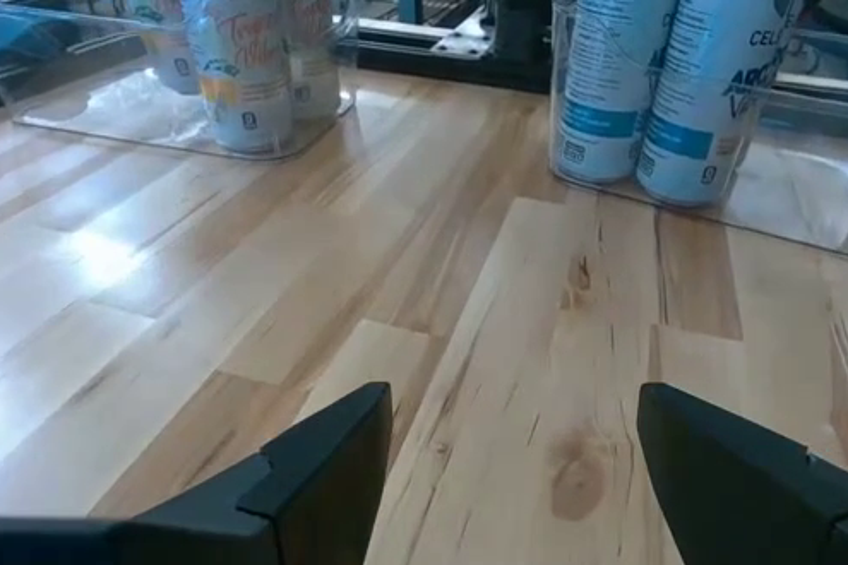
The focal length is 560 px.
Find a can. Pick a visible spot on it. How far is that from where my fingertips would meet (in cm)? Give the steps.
Where the fingertips would meet: at (524, 410), depth ≈ 11.0 cm
Can: at (730, 33), depth ≈ 28.2 cm
Ahead = object depth − fingertip depth = 28.2 − 11.0 = 17.2 cm
Right of the fingertips ≈ 12.2 cm
Down from the fingertips ≈ -16.3 cm
Straight-line distance = √(ahead² + right² + down²) = √(17.2² + 12.2² + (-16.3)²) = 26.7 cm
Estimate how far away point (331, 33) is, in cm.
38.9
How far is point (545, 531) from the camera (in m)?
0.182
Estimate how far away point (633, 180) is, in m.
0.359
